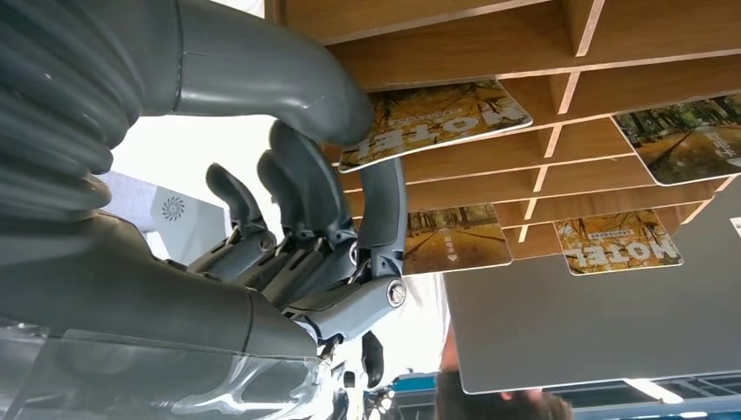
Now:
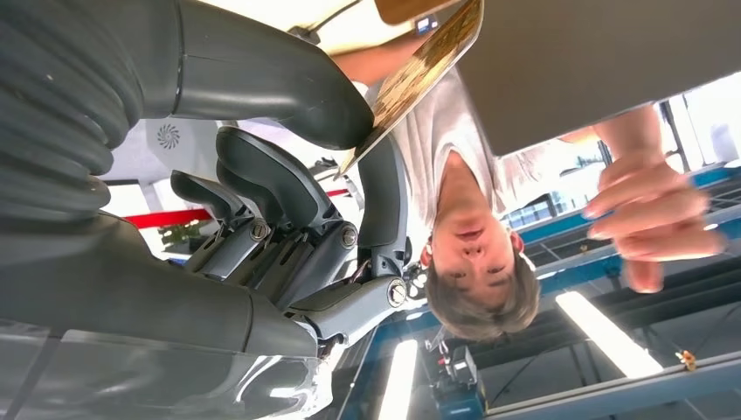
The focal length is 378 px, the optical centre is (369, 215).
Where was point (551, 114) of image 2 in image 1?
[526, 361]
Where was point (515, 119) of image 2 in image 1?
[490, 355]
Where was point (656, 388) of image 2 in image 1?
out of view
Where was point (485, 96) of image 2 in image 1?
[465, 323]
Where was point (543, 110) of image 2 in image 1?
[519, 355]
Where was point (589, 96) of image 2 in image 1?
[565, 353]
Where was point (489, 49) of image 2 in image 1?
[478, 277]
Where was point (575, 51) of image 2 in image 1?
[557, 302]
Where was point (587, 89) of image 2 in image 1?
[564, 345]
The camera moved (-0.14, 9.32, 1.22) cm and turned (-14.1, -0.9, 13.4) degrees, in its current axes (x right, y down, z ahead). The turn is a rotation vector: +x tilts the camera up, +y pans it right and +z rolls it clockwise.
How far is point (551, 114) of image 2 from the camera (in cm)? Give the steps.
Match in image 1: (526, 361)
Lens distortion: small
Corrected for the turn = (526, 361) rotated by (14.1, 0.9, -13.4) degrees = (543, 225)
Disparity in y = 225 − 114 = 111 px
Pixels from centre = 225 − 215 = 10 px
Depth = (focal length × move down − pixels from centre × move ahead) ÷ disparity = (378 × 9.32 − 10 × 1.22) ÷ 111 = (3522.96 − 12.2) ÷ 111 = 3510.76 ÷ 111 = 31.6 cm
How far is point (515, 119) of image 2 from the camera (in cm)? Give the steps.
Match in image 1: (490, 355)
Lens distortion: small
Corrected for the turn = (490, 355) rotated by (14.1, 0.9, -13.4) degrees = (508, 227)
Disparity in y = 227 − 119 = 108 px
Pixels from centre = 227 − 215 = 12 px
Depth = (focal length × move down − pixels from centre × move ahead) ÷ disparity = (378 × 9.32 − 12 × 1.22) ÷ 108 = (3522.96 − 14.64) ÷ 108 = 3508.32 ÷ 108 = 32.5 cm
